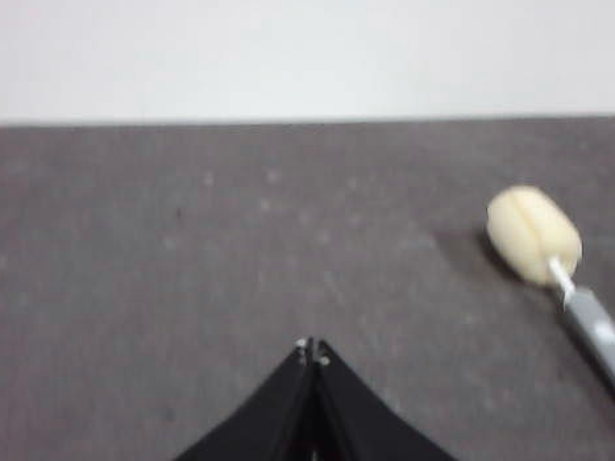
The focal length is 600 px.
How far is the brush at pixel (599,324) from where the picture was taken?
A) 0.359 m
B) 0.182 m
A) 0.359 m
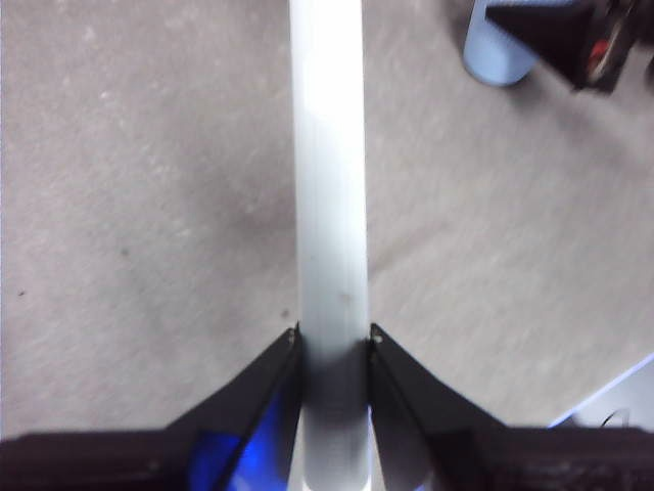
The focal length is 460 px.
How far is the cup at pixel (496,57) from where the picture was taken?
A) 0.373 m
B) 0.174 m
A) 0.373 m
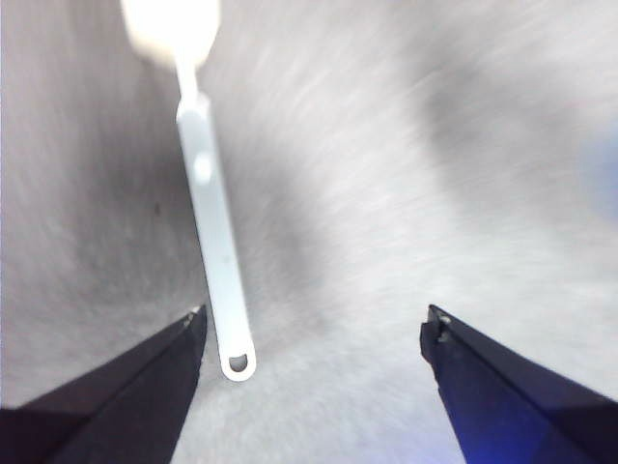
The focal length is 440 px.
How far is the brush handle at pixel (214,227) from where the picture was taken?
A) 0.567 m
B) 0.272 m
B) 0.272 m
